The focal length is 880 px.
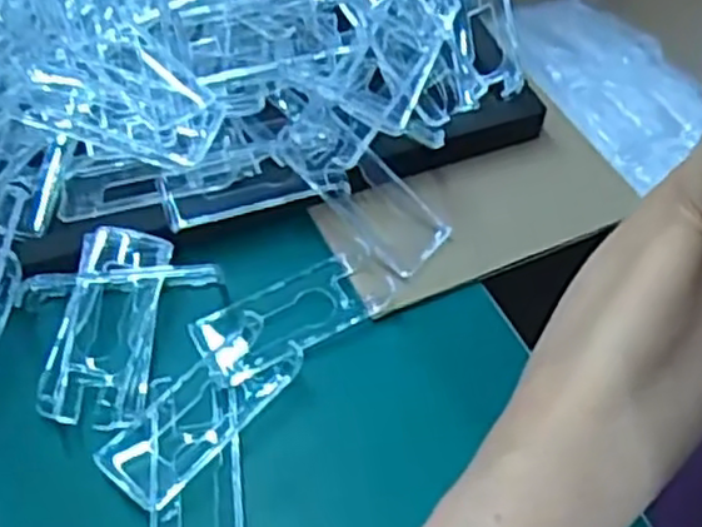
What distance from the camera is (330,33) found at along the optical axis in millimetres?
585

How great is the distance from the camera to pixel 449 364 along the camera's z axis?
49.7 centimetres

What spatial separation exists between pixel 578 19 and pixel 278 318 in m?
0.798

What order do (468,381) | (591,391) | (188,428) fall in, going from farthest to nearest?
1. (468,381)
2. (188,428)
3. (591,391)

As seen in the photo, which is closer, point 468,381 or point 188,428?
point 188,428

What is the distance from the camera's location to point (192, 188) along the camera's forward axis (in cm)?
52.0

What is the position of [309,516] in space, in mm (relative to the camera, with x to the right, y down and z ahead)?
(-21, 127, 441)

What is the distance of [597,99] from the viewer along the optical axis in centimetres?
102.2

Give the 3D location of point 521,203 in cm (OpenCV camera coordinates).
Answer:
(10.6, -3.7, 54.9)

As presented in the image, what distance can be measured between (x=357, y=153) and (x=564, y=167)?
14.3 cm

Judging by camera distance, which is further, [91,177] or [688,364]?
[91,177]

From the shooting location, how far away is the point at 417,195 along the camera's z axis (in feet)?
1.776

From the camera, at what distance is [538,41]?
1080mm

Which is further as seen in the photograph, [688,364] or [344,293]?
[344,293]

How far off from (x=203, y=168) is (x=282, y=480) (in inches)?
7.52

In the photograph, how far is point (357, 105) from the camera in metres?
0.536

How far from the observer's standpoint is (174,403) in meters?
0.452

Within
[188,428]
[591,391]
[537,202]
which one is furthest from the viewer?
[537,202]

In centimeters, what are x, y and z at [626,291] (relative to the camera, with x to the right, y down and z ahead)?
(8.8, 0.9, 28.2)

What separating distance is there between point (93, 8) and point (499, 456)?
44.3 centimetres

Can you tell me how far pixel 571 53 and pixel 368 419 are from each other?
29.04 inches

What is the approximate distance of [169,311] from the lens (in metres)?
0.501

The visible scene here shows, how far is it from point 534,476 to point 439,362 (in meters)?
0.251
